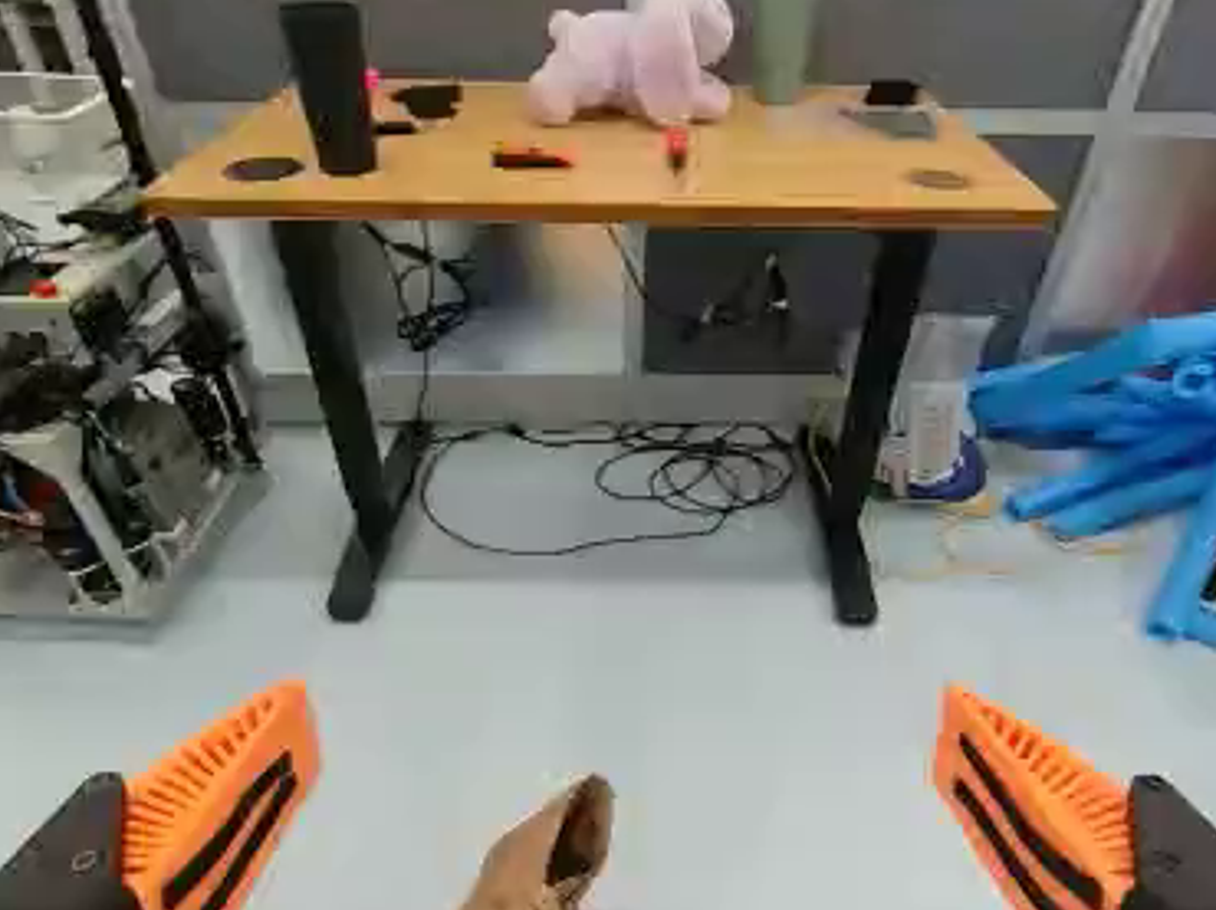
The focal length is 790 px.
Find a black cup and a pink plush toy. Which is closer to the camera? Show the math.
Black cup: pixel (330, 87), depth: about 81.2 cm
Pink plush toy: pixel (635, 50), depth: about 105.1 cm
Depths: 81.2 < 105.1
Closer to the camera: black cup
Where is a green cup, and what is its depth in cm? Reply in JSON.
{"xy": [783, 37], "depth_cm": 116.4}
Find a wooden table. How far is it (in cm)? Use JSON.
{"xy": [810, 188], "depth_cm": 92.0}
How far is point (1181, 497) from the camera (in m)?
1.457
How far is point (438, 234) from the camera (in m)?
1.427
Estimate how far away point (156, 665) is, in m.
1.245
